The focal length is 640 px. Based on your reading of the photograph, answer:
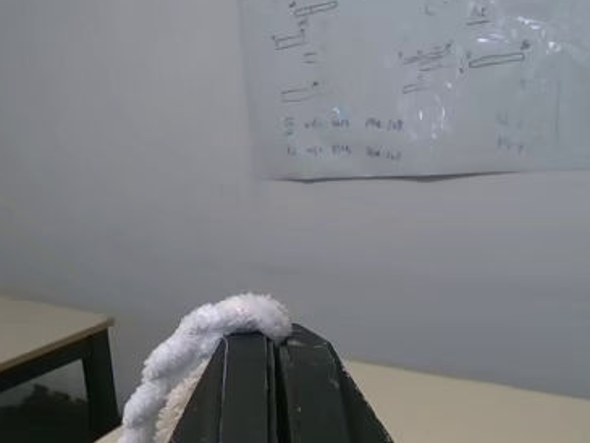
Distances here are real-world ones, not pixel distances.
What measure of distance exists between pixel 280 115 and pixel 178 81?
286mm

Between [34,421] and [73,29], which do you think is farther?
[34,421]

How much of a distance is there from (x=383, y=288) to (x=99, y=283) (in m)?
0.876

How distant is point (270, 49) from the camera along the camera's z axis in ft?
4.541

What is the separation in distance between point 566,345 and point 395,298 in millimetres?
325

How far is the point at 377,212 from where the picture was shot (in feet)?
4.426

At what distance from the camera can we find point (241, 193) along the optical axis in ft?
4.924

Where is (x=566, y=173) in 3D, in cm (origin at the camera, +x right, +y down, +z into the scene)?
(45.5, -7.7, 116.7)

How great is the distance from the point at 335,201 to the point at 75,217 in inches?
32.75

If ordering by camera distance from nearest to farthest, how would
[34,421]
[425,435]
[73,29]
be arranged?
[425,435] → [73,29] → [34,421]

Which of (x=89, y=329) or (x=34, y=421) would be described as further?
(x=34, y=421)

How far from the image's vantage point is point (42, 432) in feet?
6.835

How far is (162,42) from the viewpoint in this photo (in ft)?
4.985

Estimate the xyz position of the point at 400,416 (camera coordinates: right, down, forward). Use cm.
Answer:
(14.0, 26.3, 86.8)

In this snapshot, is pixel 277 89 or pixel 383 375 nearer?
pixel 383 375

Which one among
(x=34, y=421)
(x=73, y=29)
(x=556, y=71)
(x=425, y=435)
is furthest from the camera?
(x=34, y=421)

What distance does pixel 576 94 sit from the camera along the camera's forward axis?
113.9 cm

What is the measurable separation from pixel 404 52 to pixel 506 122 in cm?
22.5

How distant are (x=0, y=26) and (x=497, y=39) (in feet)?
4.446

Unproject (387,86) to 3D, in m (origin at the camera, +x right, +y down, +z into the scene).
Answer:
(0.171, -0.255, 1.283)

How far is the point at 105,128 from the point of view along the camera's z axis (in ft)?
5.465

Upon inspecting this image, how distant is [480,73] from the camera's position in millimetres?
1201

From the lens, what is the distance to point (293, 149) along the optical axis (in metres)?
1.409
